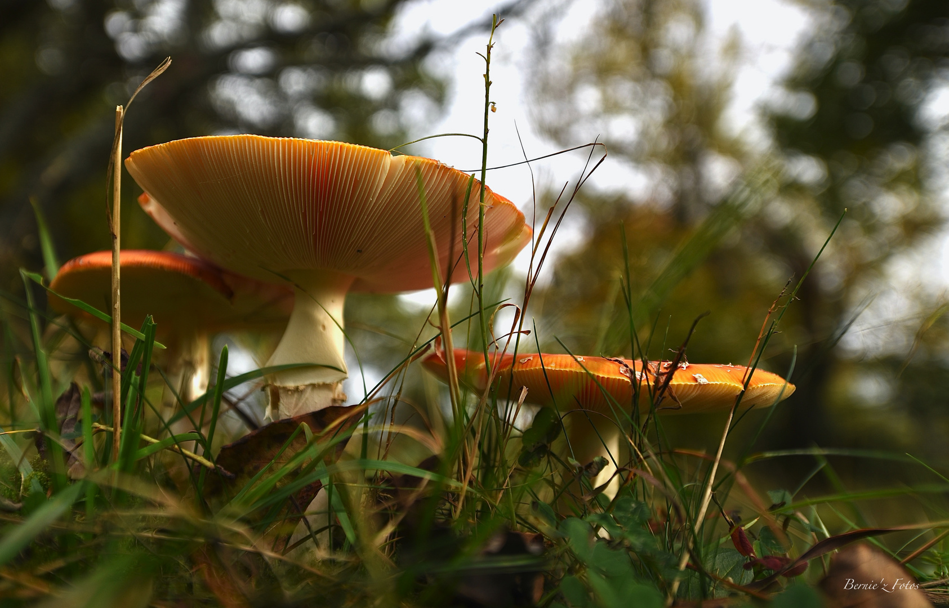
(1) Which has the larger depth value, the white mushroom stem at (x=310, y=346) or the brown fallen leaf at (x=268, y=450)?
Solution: the white mushroom stem
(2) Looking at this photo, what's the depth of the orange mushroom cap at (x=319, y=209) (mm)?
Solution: 187 mm
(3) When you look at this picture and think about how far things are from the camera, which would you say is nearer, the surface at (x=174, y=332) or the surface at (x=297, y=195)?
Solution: the surface at (x=297, y=195)
